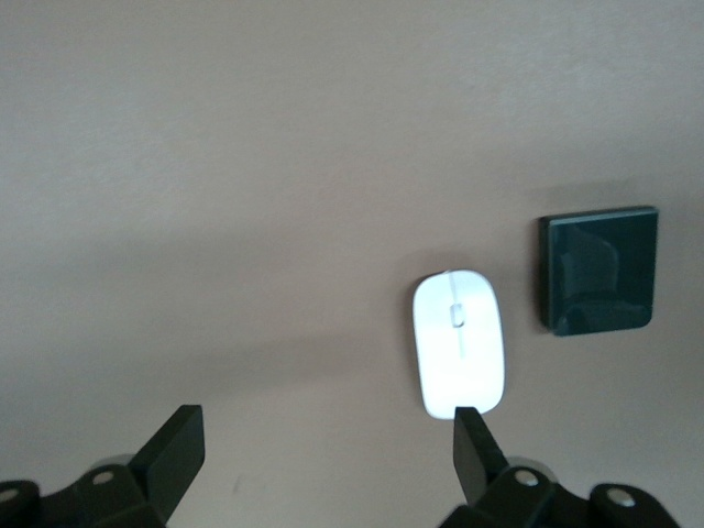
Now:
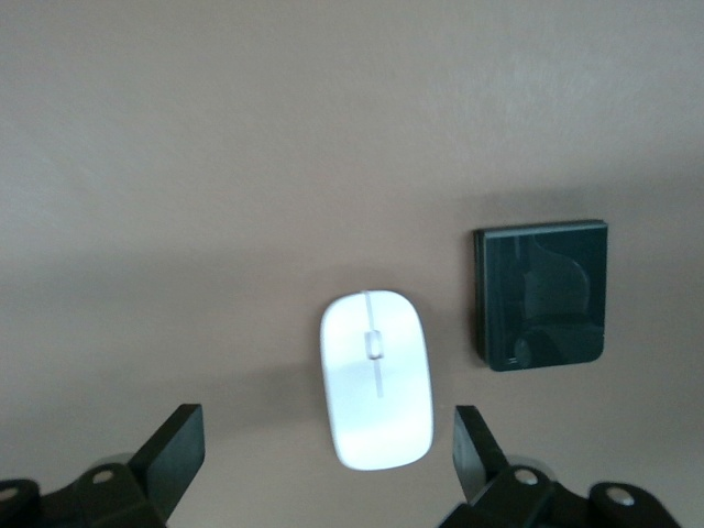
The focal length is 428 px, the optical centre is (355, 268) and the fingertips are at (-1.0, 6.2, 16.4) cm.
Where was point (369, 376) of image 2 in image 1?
[453, 341]
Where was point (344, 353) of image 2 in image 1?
[432, 323]
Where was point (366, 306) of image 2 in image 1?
[450, 284]
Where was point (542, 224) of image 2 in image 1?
[600, 212]
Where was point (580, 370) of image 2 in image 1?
[630, 334]
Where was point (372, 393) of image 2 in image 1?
[455, 354]
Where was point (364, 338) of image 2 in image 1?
[449, 310]
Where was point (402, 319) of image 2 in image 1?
[480, 294]
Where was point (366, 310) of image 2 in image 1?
[450, 287]
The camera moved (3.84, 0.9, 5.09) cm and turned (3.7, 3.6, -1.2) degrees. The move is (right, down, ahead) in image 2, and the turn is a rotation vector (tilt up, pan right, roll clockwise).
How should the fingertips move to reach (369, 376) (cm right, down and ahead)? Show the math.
In image 1: (453, 341)
Lens distortion: small
With the camera's turn undone = (453, 341) rotated by (-3.7, -3.6, 1.2) degrees = (424, 370)
Disparity in x = 424 - 369 = 55 px
Pixels from centre = 424 - 355 = 69 px
Depth = (focal length × move right - pixels from centre × move ahead) / disparity = (428 × 3.84 - 69 × 5.09) / 55 = (1643.52 - 351.21) / 55 = 1292.31 / 55 = 23.5 cm
Right of the camera = (x - centre x) × depth / focal length = (369 - 355) × 23.5 / 428 = 0.8 cm
Down from the camera = (y - centre y) × depth / focal length = (376 - 268) × 23.5 / 428 = 5.9 cm
Offset = (right, down, depth) - fingertips = (0.8, 5.9, 23.5) - (-1.0, 6.2, 16.4) = (1.8, -0.3, 7.1) cm
Between the fingers? no
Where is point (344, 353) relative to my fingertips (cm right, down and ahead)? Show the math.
In image 1: (432, 323)
Lens distortion: small
With the camera's turn undone = (432, 323) rotated by (-3.7, -3.6, 1.2) degrees = (404, 352)
Disparity in x = 404 - 344 = 60 px
Pixels from centre = 404 - 355 = 49 px
Depth = (focal length × move right - pixels from centre × move ahead) / disparity = (428 × 3.84 - 49 × 5.09) / 60 = (1643.52 - 249.41) / 60 = 1394.11 / 60 = 23.2 cm
Right of the camera = (x - centre x) × depth / focal length = (344 - 355) × 23.2 / 428 = -0.6 cm
Down from the camera = (y - centre y) × depth / focal length = (353 - 268) × 23.2 / 428 = 4.6 cm
Offset = (right, down, depth) - fingertips = (-0.6, 4.6, 23.2) - (-1.0, 6.2, 16.4) = (0.4, -1.6, 6.8) cm
Between the fingers? no
